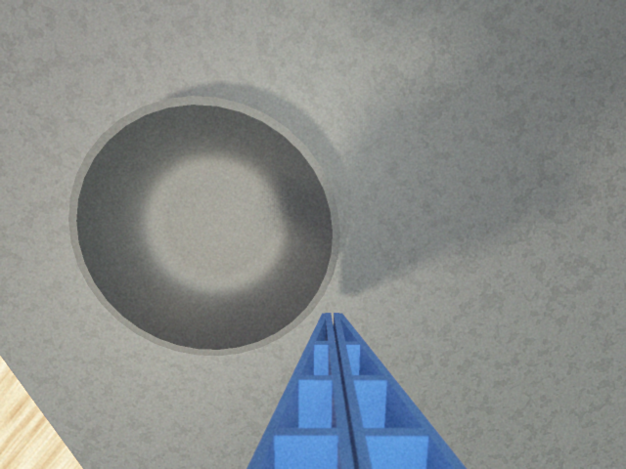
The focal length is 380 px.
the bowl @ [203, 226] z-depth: 6.6 inches
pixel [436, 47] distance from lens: 6.1 inches
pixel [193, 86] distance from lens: 6.2 inches
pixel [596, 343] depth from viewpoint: 7.6 inches
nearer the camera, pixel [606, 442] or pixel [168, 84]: pixel [168, 84]
